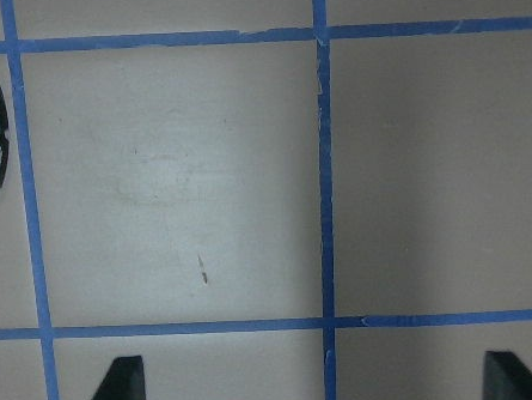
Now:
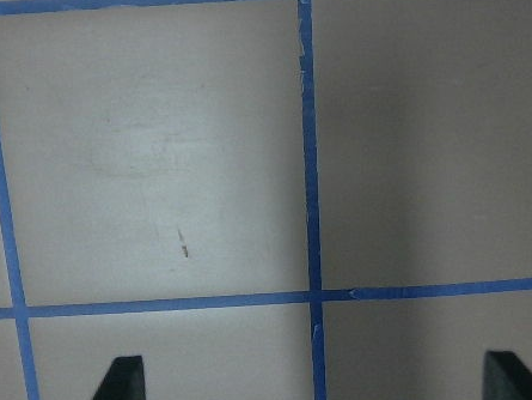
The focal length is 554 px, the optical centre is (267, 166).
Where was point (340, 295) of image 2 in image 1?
[352, 322]
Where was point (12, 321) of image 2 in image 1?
[38, 341]
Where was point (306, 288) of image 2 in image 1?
[320, 314]
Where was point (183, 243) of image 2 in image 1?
[203, 270]
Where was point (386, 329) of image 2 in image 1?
[396, 356]
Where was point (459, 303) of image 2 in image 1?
[467, 332]
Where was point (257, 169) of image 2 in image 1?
[275, 200]
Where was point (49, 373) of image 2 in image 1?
[71, 391]
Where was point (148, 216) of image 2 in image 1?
[171, 243]
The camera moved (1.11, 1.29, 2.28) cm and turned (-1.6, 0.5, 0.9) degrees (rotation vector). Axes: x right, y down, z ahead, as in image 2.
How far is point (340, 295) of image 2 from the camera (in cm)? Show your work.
Same point in image 1: (352, 322)
Lens distortion: small
Corrected for the turn = (352, 322) rotated by (1.6, -0.5, -0.9) degrees = (349, 304)
Shift in x = 349 − 340 = 9 px, too small to triangulate
Depth by eye ≈ 45.2 cm
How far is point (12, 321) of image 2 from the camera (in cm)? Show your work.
Same point in image 1: (38, 341)
Lens distortion: small
Corrected for the turn = (38, 341) rotated by (1.6, -0.5, -0.9) degrees = (37, 328)
Shift in x = 37 − 12 = 25 px
Pixels from centre = 37 − 267 = -230 px
Depth = (focal length × move right − pixels from centre × move ahead) ÷ shift = (554 × 1.11 − (-230) × 2.28) ÷ 25 = (614.94 − (-524.4)) ÷ 25 = 1139.34 ÷ 25 = 45.6 cm
